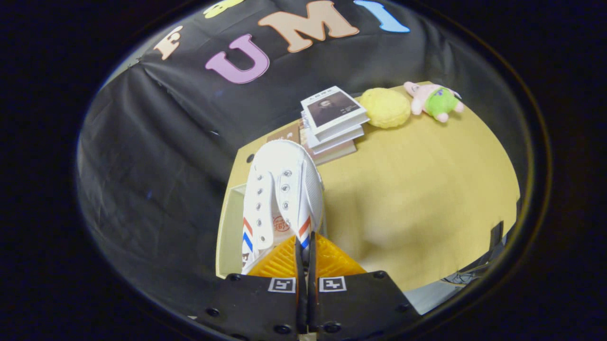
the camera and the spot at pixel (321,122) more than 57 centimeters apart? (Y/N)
N
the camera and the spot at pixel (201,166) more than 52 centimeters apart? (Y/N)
Y
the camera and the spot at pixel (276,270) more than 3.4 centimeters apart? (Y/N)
Y
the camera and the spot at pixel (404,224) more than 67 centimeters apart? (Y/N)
N
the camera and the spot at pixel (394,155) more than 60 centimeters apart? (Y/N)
N
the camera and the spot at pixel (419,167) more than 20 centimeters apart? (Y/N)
Y
